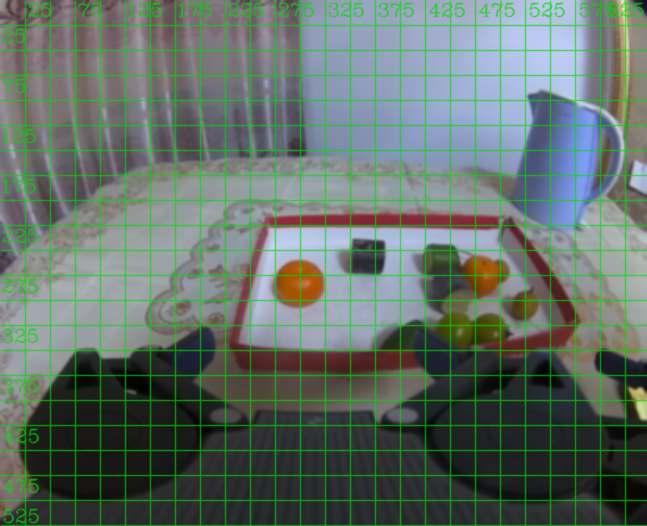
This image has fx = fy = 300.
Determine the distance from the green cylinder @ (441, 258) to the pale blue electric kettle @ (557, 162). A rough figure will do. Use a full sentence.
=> The straight-line distance between the green cylinder @ (441, 258) and the pale blue electric kettle @ (557, 162) is 32cm.
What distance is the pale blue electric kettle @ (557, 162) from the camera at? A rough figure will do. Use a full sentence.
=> In this image, the depth of the pale blue electric kettle @ (557, 162) is roughly 35cm.
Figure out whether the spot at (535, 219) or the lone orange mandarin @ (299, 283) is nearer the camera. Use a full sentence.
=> Of the spot at (535, 219) and the lone orange mandarin @ (299, 283), the one nearer the lens is the lone orange mandarin @ (299, 283).
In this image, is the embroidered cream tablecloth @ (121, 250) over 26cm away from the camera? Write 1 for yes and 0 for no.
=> 1
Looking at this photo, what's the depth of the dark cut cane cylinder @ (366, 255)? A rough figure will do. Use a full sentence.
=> In camera coordinates, the dark cut cane cylinder @ (366, 255) has a depth of 29cm.
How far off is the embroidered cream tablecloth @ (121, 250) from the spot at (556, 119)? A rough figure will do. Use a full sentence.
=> The vector from the spot at (556, 119) to the embroidered cream tablecloth @ (121, 250) has a length of 69cm.
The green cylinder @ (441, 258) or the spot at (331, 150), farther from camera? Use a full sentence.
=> When the green cylinder @ (441, 258) and the spot at (331, 150) are compared by camera distance, the farther is the spot at (331, 150).
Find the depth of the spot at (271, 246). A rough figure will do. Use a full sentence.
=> The distance from the camera to the spot at (271, 246) comes out to 35cm.
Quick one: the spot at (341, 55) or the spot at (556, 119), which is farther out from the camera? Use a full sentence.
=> Comparing the spot at (556, 119) with the spot at (341, 55), the object at greater depth is the spot at (341, 55).
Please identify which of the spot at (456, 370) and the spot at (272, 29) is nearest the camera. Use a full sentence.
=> Comparing the spot at (456, 370) and the spot at (272, 29), the smaller distance from the camera belongs to the spot at (456, 370).
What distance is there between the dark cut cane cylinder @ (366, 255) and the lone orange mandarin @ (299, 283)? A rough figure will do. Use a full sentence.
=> The Euclidean distance from the dark cut cane cylinder @ (366, 255) to the lone orange mandarin @ (299, 283) measures 7cm.
